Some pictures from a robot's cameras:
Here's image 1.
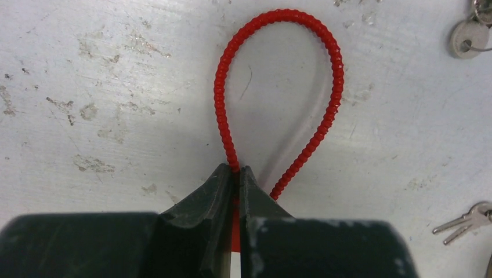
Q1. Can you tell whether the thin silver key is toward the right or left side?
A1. Right

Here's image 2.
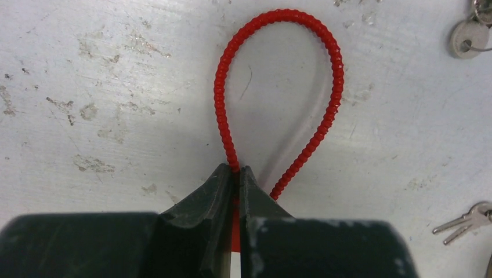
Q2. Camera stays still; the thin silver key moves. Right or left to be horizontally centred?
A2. Left

